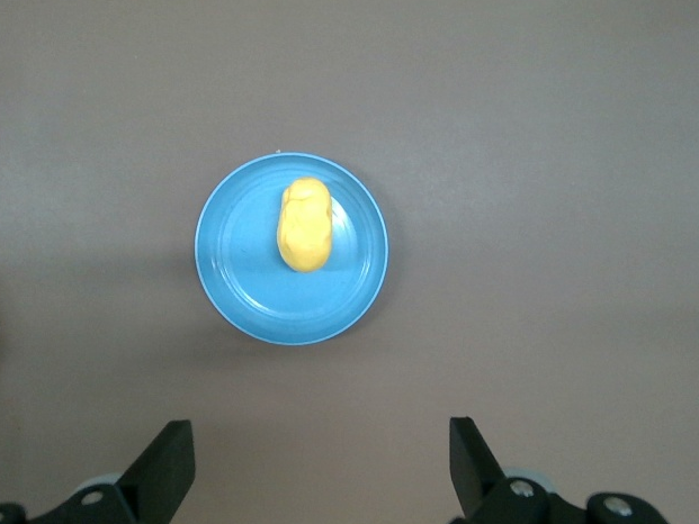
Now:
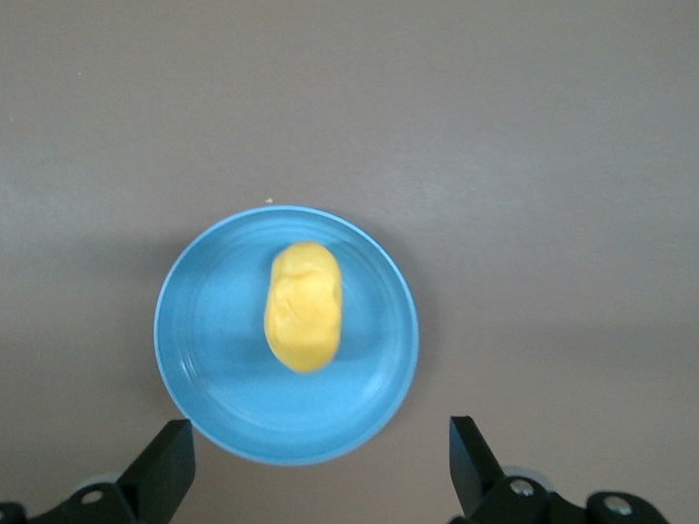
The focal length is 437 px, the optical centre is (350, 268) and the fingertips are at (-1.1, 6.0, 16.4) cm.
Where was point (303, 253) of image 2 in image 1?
[305, 183]
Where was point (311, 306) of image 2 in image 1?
[310, 220]
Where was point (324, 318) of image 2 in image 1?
[320, 230]
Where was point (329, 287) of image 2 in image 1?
[324, 208]
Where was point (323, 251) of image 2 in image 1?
[319, 183]
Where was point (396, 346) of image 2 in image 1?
[372, 259]
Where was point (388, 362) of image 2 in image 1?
[365, 271]
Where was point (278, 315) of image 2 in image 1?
[287, 227]
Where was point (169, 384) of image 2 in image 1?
[202, 276]
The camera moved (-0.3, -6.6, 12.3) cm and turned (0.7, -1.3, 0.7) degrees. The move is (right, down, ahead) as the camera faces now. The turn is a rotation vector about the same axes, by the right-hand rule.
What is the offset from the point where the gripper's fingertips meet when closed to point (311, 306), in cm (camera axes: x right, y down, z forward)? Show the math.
Match in image 1: (310, 220)
Lens distortion: small
Corrected for the turn = (310, 220) rotated by (-0.7, 1.3, -0.7) degrees = (319, 226)
Parallax in y = 226 - 306 = -80 px
Pixels from centre = 226 - 268 = -42 px
Depth = (focal length * move down - pixels from centre * move ahead) / parallax = (437 * (-6.6) - (-42) * 12.3) / (-80) = (-2884.2 - (-516.6)) / (-80) = -2367.6 / (-80) = 29.6 cm
Right of the camera = (x - centre x) * depth / focal length = (311 - 350) * 29.6 / 437 = -2.6 cm
Down from the camera = (y - centre y) * depth / focal length = (306 - 268) * 29.6 / 437 = 2.6 cm
Offset = (right, down, depth) - fingertips = (-2.6, 2.6, 29.6) - (-1.1, 6.0, 16.4) = (-1.5, -3.4, 13.2) cm
Between the fingers? no
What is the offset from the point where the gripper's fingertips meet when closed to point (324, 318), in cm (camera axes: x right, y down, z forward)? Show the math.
Match in image 1: (320, 230)
Lens distortion: small
Corrected for the turn = (320, 230) rotated by (-0.7, 1.3, -0.7) degrees = (330, 236)
Parallax in y = 236 - 318 = -82 px
Pixels from centre = 236 - 268 = -32 px
Depth = (focal length * move down - pixels from centre * move ahead) / parallax = (437 * (-6.6) - (-32) * 12.3) / (-82) = (-2884.2 - (-393.6)) / (-82) = -2490.6 / (-82) = 30.4 cm
Right of the camera = (x - centre x) * depth / focal length = (324 - 350) * 30.4 / 437 = -1.8 cm
Down from the camera = (y - centre y) * depth / focal length = (318 - 268) * 30.4 / 437 = 3.5 cm
Offset = (right, down, depth) - fingertips = (-1.8, 3.5, 30.4) - (-1.1, 6.0, 16.4) = (-0.7, -2.5, 14.0) cm
Between the fingers? no
